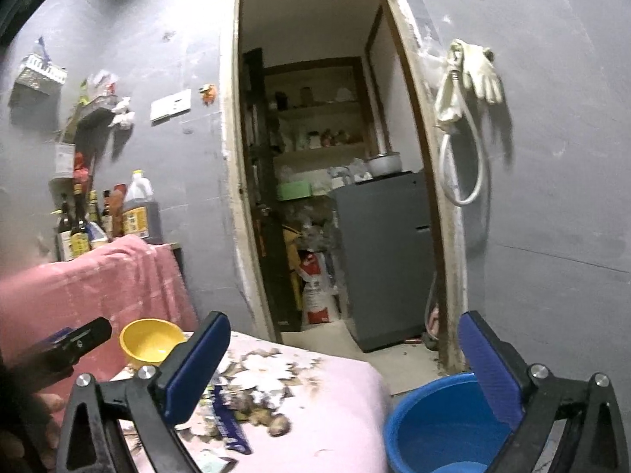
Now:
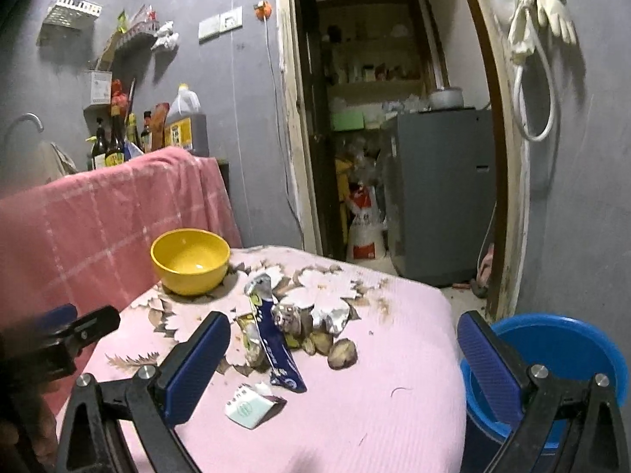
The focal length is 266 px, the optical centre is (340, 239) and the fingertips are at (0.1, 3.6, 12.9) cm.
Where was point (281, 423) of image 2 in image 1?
out of view
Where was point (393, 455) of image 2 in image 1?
out of view
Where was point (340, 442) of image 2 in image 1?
out of view
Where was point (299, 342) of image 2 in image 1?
[246, 416]
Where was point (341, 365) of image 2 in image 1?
[278, 433]
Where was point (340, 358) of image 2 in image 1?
[276, 429]
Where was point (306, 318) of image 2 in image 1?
[249, 398]
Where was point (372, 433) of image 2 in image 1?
out of view
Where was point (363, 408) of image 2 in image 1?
[294, 465]
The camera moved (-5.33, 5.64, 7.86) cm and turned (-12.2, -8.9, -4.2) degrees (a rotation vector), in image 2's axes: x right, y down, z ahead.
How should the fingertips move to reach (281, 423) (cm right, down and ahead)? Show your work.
In image 1: out of view, so can't triangulate
Estimated depth ≈ 18.6 cm
Right of the camera ≈ -5.1 cm
Down from the camera ≈ 15.9 cm
From the fingertips = (right, down, depth) − fingertips = (-5.1, 15.9, 18.6) − (0.1, 3.6, 12.9) = (-5.2, 12.3, 5.7) cm
Between the fingers? no
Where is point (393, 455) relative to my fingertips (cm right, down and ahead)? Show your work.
In image 1: out of view, so can't triangulate
Estimated depth ≈ 15.6 cm
Right of the camera ≈ 4.2 cm
Down from the camera ≈ 17.1 cm
From the fingertips = (right, down, depth) − fingertips = (4.2, 17.1, 15.6) − (0.1, 3.6, 12.9) = (4.1, 13.5, 2.7) cm
Between the fingers? no
